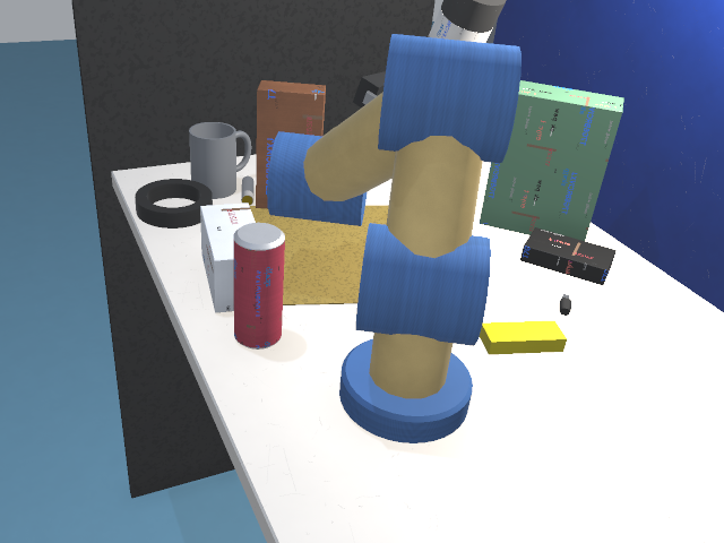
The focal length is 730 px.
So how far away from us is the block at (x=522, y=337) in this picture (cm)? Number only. 83.5
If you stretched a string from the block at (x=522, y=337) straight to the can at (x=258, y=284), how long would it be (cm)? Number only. 30.4
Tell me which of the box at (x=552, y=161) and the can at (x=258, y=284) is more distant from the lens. box
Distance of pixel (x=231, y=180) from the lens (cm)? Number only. 109.3
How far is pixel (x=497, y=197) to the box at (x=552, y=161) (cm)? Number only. 9.4
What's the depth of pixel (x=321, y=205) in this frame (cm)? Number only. 83.2
